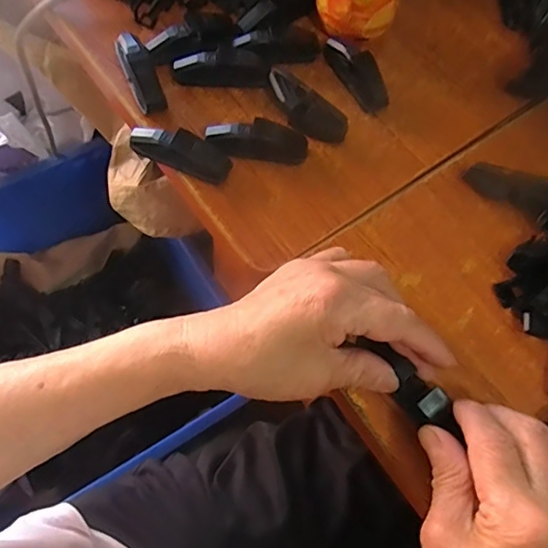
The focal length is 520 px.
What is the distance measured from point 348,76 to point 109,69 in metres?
0.19

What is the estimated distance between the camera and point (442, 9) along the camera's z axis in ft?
1.57

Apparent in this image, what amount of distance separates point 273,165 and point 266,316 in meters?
0.15

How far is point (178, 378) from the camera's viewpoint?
0.952 feet

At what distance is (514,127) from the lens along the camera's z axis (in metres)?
0.43

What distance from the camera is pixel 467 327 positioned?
0.36 metres

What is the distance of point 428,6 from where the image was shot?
47.7 cm

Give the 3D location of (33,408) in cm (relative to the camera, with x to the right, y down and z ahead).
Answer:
(-13.4, 7.6, 29.4)

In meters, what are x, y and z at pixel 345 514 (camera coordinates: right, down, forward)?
(0.053, 0.178, 0.388)

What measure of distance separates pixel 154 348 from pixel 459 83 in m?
0.34

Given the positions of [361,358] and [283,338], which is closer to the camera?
[283,338]

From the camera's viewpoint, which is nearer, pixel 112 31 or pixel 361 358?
pixel 361 358

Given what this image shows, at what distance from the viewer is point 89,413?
0.30 metres

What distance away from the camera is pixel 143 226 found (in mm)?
588

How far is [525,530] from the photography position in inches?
9.35

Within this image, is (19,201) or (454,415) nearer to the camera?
(454,415)

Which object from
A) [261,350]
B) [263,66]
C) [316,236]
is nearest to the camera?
[261,350]

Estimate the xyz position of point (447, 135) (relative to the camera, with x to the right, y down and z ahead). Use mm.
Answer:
(138, -110, 417)

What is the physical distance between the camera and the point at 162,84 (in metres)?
0.40

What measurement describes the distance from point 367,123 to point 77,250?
58.8cm

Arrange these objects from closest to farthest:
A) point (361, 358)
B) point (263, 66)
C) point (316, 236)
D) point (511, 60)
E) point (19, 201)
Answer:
point (361, 358) < point (316, 236) < point (263, 66) < point (511, 60) < point (19, 201)

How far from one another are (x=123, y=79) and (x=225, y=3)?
11.3 centimetres

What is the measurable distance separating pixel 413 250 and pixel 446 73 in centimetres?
17.5
